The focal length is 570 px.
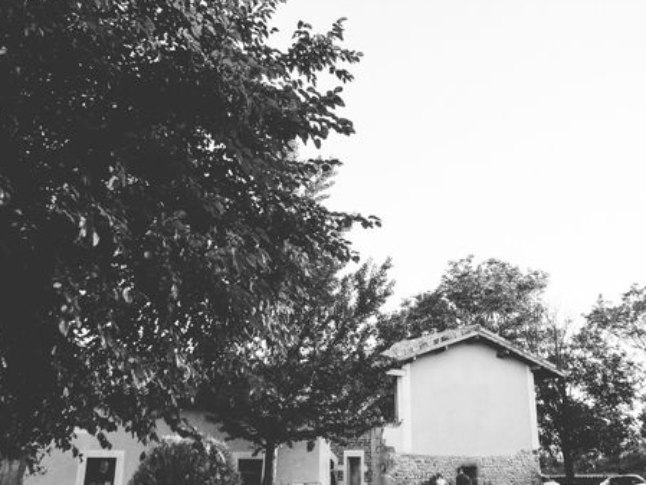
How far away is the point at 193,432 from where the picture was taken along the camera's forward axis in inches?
273

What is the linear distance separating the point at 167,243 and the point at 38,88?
1645mm

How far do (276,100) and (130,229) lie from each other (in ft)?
6.11

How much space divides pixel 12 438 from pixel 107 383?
1.10 meters

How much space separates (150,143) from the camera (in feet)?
16.2

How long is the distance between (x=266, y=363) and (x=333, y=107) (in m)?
10.6

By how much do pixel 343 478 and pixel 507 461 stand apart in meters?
7.80

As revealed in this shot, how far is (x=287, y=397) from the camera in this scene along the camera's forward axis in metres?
16.0

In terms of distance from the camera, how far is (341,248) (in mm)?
6392

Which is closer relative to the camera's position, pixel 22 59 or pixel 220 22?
pixel 22 59

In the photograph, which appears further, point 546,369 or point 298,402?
point 546,369

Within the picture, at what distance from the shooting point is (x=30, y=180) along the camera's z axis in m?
4.70

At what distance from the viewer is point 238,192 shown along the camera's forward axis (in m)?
5.95

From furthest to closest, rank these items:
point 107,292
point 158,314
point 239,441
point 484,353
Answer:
point 484,353 > point 239,441 > point 158,314 > point 107,292

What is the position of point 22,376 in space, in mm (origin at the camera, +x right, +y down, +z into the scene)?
(-2563, 1153, 5004)

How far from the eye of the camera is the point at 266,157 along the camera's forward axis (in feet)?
18.9

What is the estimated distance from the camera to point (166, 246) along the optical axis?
483 centimetres

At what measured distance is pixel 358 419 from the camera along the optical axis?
1647cm

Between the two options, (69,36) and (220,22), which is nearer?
(69,36)

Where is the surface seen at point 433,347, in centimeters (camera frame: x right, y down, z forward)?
(501, 474, 2507)

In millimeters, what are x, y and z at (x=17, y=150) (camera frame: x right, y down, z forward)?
(-2421, -726, 4754)

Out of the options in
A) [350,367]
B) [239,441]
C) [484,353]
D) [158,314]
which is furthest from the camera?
[484,353]

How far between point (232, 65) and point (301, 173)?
1.52 metres
